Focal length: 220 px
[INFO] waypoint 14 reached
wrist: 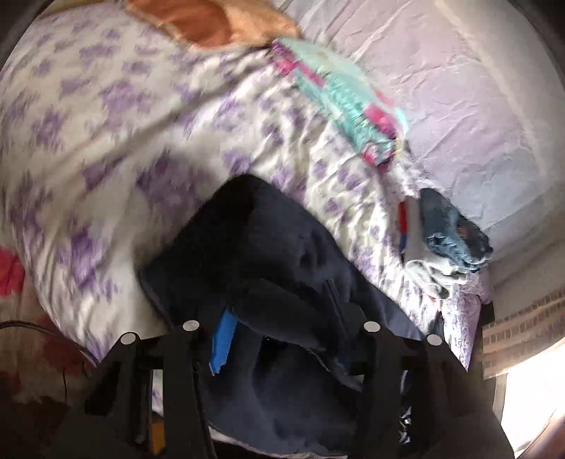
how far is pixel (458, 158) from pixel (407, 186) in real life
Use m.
0.325 meters.
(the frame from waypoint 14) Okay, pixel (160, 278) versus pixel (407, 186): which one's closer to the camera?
Pixel (160, 278).
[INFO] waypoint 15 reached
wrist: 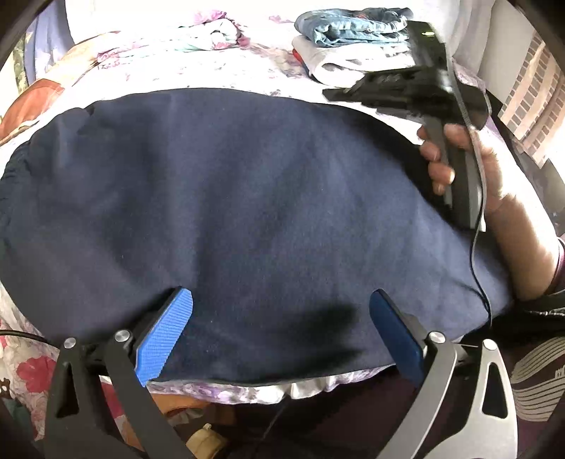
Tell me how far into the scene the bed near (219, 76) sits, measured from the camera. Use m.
0.238 meters.
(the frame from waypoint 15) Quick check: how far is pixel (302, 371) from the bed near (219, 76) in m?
0.337 meters.
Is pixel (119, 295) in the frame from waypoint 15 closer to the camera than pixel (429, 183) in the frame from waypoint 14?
Yes.
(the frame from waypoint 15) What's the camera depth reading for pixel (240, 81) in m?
0.238 meters.
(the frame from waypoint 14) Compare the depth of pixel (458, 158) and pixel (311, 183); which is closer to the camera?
Pixel (311, 183).
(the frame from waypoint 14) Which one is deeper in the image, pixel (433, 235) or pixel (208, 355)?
Pixel (433, 235).
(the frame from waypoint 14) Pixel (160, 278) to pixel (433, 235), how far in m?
0.457 meters.
